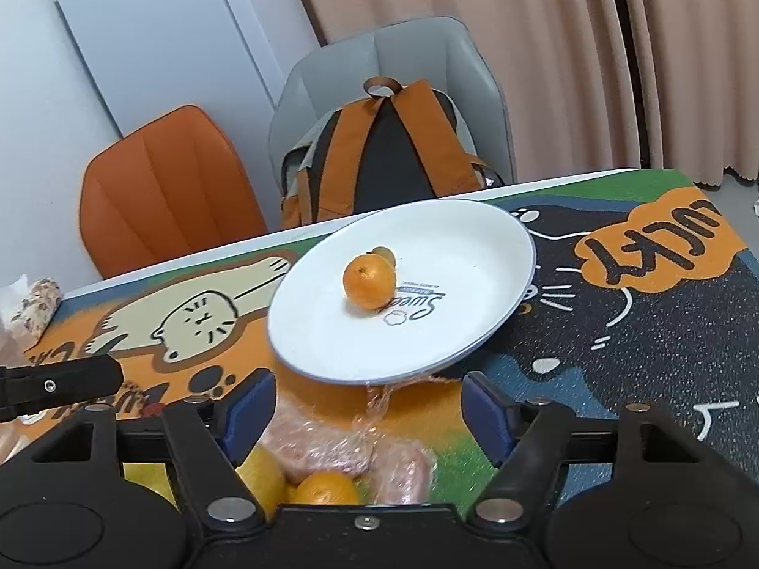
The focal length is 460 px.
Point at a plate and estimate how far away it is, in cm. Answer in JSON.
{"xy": [467, 258], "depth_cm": 37.2}
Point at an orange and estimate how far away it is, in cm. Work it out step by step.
Position in the image: (369, 275)
Edges: (352, 260), (387, 302)
Apparent span = sqrt((387 - 352)**2 + (302 - 260)**2) = 55 px
Physical span ~ 4.3 cm
Distance = focal length * physical span / apparent span = 460 * 4.3 / 55 = 36.0 cm
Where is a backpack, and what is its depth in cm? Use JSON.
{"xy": [375, 153], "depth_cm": 73.1}
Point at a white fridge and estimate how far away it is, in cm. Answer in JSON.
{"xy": [185, 10], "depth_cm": 93.6}
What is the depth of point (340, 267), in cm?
40.2
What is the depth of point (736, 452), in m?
0.166
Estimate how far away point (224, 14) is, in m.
0.940
